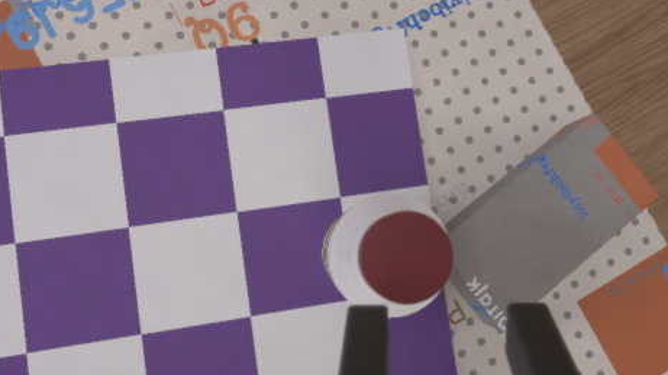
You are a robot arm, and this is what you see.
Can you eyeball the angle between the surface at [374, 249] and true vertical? 90°
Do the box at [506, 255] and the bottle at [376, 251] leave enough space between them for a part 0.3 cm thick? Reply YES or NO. YES
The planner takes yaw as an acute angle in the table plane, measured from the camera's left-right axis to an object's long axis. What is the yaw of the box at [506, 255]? 38°
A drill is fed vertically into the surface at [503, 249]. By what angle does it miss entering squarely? 0°
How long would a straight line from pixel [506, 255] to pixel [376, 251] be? 12.1 cm
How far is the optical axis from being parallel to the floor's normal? 5°
